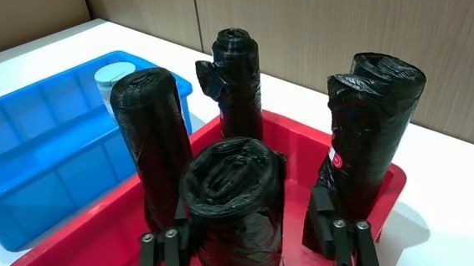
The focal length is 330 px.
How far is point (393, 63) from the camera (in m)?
0.215
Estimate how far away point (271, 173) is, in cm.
15.6
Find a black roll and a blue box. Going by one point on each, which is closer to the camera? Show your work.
Black roll: pixel (233, 182), depth ~ 14.8 cm
Blue box: pixel (33, 182), depth ~ 28.6 cm
Depths: 14.8 < 28.6
Closer to the camera: black roll
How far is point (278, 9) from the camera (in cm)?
47.3
